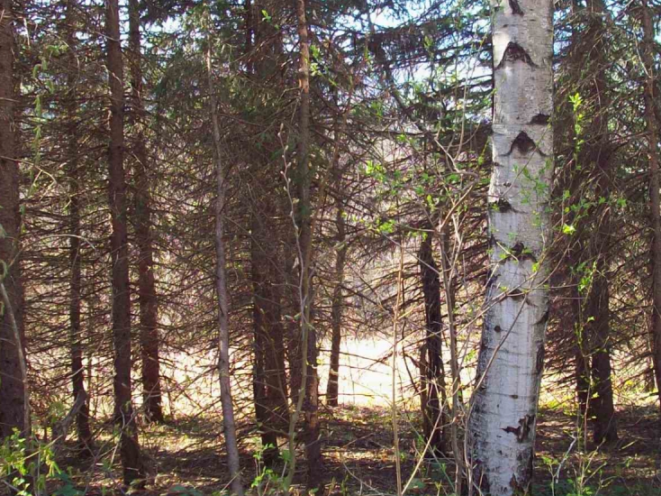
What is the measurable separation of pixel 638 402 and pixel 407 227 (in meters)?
12.2

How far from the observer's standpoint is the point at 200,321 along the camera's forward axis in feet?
38.1

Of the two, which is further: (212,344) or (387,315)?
(212,344)

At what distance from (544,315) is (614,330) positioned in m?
5.32

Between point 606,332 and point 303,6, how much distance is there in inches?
236

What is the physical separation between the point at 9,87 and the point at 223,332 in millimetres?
4030

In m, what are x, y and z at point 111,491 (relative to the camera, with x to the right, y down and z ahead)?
(-3.01, 3.40, 10.43)

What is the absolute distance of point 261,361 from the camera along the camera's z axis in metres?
10.8

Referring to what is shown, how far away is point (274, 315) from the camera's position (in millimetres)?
10446

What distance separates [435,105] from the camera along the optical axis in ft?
31.3

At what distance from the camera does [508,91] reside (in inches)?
211

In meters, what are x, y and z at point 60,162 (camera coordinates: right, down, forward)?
(-3.83, -1.23, 10.79)

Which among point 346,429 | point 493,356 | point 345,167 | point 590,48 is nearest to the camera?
point 493,356

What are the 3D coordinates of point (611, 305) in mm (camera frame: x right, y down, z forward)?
(4325, 883, 10535)

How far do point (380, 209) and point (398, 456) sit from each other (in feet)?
19.3

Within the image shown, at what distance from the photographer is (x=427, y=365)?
499 centimetres

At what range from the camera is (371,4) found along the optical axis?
11058 millimetres

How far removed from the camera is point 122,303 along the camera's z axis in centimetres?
1064

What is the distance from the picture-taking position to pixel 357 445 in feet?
43.2

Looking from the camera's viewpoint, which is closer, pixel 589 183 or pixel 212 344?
pixel 589 183

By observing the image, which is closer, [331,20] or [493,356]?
[493,356]

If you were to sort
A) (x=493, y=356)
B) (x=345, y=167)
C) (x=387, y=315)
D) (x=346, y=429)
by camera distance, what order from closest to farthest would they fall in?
(x=493, y=356), (x=387, y=315), (x=345, y=167), (x=346, y=429)

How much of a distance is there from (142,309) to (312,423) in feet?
13.5
